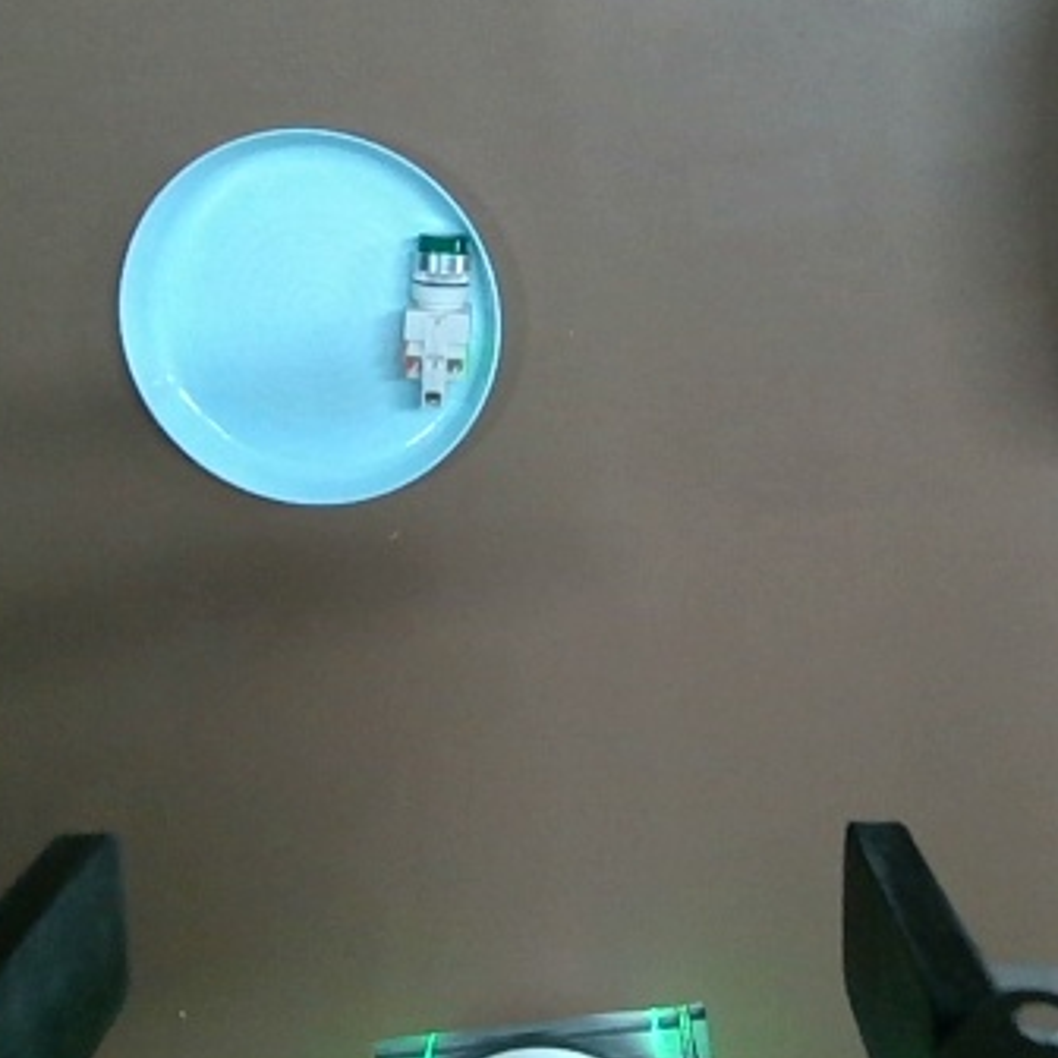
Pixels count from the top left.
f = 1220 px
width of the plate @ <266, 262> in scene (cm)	18.5
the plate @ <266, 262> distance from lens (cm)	59.7
